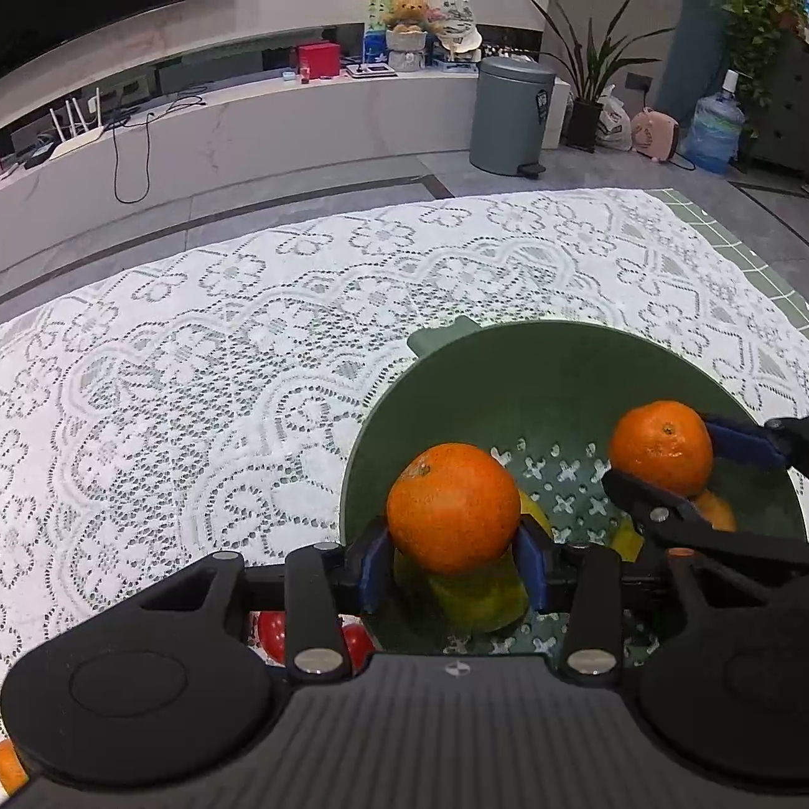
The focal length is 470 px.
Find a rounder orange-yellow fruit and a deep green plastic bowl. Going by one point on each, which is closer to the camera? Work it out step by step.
Rounder orange-yellow fruit: at (452, 506), depth ≈ 12.8 cm
Deep green plastic bowl: at (539, 394), depth ≈ 24.3 cm
Compare the depths: 12.8 < 24.3
Closer to the camera: rounder orange-yellow fruit
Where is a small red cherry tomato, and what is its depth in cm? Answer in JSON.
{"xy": [269, 621], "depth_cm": 17.7}
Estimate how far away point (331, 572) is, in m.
0.106
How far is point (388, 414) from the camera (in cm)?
18.4
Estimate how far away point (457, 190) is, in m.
1.340
